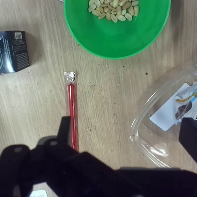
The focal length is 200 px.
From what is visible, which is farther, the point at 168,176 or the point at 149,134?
the point at 149,134

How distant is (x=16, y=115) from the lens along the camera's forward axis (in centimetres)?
43.6

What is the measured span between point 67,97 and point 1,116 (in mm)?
158

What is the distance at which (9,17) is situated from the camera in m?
0.368

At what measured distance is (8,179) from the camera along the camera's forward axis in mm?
84

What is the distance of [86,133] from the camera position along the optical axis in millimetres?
446

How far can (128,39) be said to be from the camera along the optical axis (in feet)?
1.152

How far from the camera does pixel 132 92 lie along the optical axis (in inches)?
16.28

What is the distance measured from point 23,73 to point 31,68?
0.067ft

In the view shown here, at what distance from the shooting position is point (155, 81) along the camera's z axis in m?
0.406

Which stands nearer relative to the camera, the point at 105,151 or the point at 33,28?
the point at 33,28

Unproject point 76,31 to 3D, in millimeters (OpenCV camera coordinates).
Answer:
(-35, -107, 320)

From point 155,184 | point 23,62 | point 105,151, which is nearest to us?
point 155,184

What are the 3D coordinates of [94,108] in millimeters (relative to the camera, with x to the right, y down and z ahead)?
(-9, 21, 425)

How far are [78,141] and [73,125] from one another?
0.149 ft

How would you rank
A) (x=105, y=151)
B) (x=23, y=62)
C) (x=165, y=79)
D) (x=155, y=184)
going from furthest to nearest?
(x=105, y=151) → (x=165, y=79) → (x=23, y=62) → (x=155, y=184)

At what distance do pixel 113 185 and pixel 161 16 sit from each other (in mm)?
302

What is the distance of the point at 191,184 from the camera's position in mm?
88

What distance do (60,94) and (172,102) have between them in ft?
0.750

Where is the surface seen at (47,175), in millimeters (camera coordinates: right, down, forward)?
(-30, 44, 115)

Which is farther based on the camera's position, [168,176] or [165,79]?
[165,79]

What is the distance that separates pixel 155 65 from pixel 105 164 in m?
0.337

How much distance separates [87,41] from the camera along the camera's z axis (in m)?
0.332
